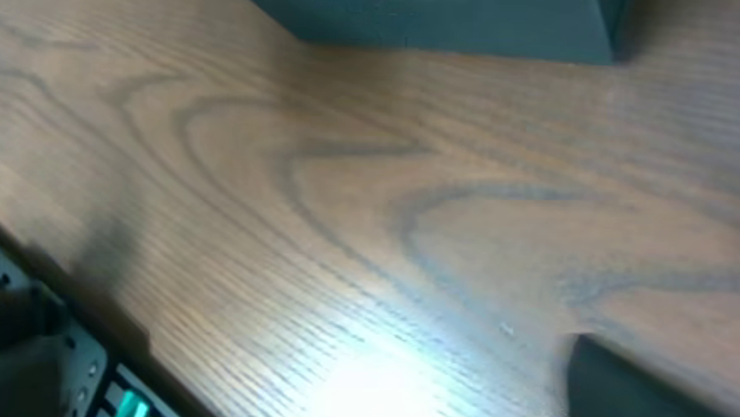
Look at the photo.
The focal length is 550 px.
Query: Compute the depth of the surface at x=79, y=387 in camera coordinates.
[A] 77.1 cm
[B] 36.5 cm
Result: B
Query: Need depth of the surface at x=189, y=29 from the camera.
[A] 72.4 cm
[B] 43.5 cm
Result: B
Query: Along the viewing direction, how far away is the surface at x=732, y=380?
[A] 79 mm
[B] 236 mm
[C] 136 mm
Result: B
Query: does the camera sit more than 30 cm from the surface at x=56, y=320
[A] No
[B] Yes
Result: B
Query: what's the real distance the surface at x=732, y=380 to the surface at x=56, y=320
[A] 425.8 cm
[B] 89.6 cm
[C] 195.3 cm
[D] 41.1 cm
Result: D
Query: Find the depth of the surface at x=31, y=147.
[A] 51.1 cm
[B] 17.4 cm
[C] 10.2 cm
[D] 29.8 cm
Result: A
